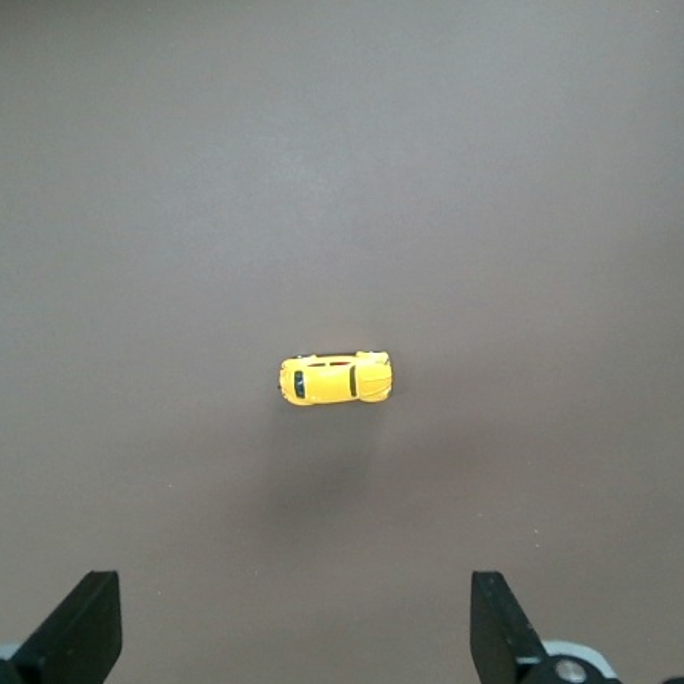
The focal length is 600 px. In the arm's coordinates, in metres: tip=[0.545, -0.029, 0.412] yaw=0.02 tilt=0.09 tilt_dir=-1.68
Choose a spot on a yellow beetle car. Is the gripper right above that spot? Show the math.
Yellow beetle car: at (319, 378)
Where the gripper would land: (330, 346)
Offset right in the image ~ -0.009 m
Offset up in the image ~ -0.024 m
Image right, in the arm's axes = (cos(yaw), sin(yaw)) = (cos(0.02), sin(0.02)) = (1.000, 0.020)
Image up, in the arm's axes = (-sin(yaw), cos(yaw)) = (-0.020, 1.000)
Move = offset right * image right + offset up * image up = -0.009 * (1.000, 0.020) + (-0.024) * (-0.020, 1.000) = (-0.009, -0.024) m
Target = tip + move = (0.545, -0.029) + (-0.009, -0.024) = (0.536, -0.053) m
Distance to move = sqrt((-0.009)**2 + (-0.024)**2) = 0.026 m
Lined up (within 0.02 m)? 0.026 >= 0.02, so no
